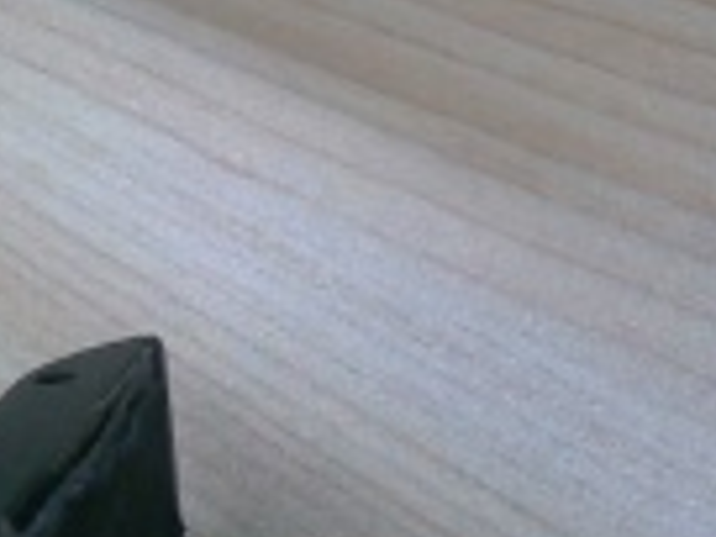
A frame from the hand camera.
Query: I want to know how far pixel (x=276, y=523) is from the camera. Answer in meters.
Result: About 0.111 meters from the camera.
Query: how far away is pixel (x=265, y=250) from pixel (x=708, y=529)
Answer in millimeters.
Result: Around 55 millimeters, point to point.
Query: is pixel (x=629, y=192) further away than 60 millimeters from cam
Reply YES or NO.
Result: YES
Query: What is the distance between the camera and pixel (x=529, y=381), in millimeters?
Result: That's 116 millimeters.
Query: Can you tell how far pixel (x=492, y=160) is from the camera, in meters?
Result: The depth is 0.130 meters.
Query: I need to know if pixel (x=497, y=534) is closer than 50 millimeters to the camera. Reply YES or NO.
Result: NO
